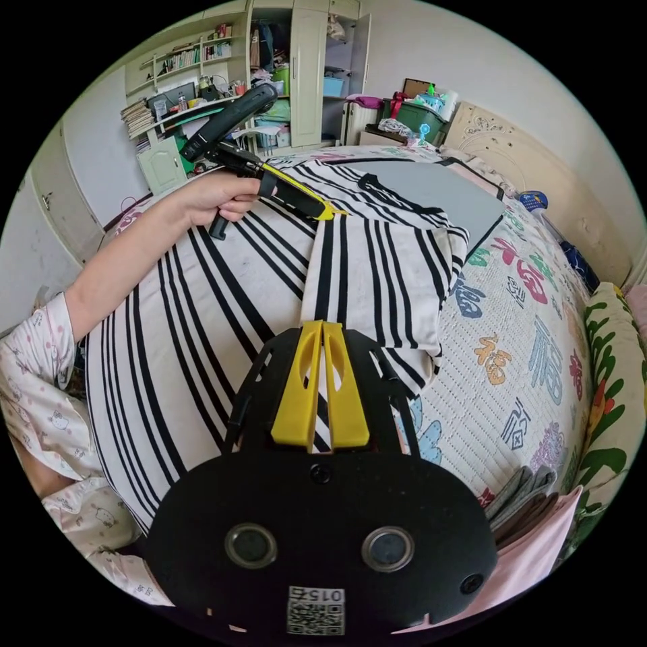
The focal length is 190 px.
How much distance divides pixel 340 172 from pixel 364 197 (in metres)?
0.221

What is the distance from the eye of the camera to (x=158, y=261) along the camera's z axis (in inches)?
13.42

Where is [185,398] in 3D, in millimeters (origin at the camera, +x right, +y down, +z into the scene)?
(-208, 104, 231)

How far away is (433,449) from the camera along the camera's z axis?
21.7cm

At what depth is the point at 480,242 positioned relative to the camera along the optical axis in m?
0.447

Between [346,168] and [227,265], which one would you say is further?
[346,168]

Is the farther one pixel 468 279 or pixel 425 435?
pixel 468 279

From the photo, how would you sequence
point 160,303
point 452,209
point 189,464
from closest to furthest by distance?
point 189,464 < point 160,303 < point 452,209

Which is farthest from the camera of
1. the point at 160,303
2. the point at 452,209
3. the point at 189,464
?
the point at 452,209

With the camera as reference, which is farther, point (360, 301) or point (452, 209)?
point (452, 209)

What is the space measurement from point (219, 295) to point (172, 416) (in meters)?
0.213

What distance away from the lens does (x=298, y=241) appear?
1.204 ft

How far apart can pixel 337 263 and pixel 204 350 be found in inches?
10.69

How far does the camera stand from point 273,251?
35.0 cm

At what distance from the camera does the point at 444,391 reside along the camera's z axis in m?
0.256

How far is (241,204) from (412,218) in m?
0.413

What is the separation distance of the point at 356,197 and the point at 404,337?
407mm

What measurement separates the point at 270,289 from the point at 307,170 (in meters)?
0.552

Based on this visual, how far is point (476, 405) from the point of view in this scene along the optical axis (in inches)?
9.52

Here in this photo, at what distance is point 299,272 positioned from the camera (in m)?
0.329

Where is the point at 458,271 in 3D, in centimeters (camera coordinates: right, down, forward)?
(28.8, -12.3, 33.5)

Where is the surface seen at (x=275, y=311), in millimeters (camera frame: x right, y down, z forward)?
(-76, -28, 291)

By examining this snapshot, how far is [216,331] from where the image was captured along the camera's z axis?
273mm
